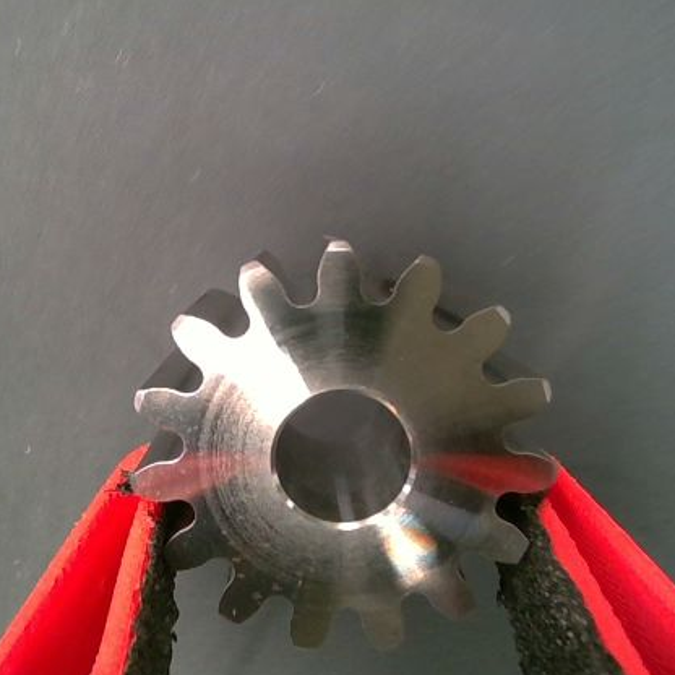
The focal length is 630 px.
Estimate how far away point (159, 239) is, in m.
0.14
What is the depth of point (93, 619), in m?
0.07
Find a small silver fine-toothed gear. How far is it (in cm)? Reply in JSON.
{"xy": [365, 339], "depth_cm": 7.1}
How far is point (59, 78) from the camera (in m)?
0.14
